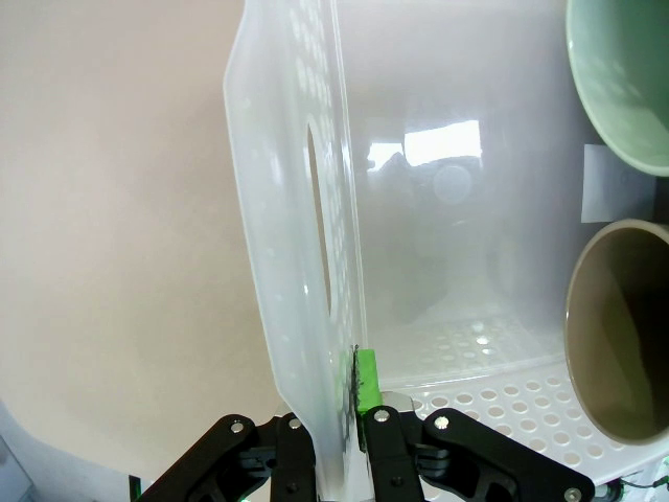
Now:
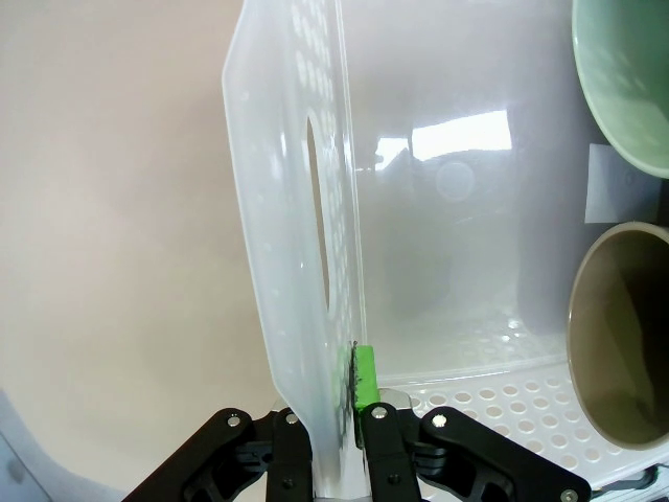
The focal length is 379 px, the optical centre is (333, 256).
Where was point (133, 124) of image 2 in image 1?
[95, 102]
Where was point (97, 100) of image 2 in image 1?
[69, 80]
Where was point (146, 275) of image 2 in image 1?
[99, 240]
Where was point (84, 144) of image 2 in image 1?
[55, 119]
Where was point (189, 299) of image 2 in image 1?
[134, 264]
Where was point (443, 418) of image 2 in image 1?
on the gripper
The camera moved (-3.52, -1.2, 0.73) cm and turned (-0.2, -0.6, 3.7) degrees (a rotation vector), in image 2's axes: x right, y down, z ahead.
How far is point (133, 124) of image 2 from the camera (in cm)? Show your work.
In image 1: (95, 102)
Lens distortion: too large to triangulate
Depth ≈ 16.0 cm
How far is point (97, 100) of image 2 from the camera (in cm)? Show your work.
In image 1: (69, 80)
Lens distortion: too large to triangulate
Depth ≈ 15.7 cm
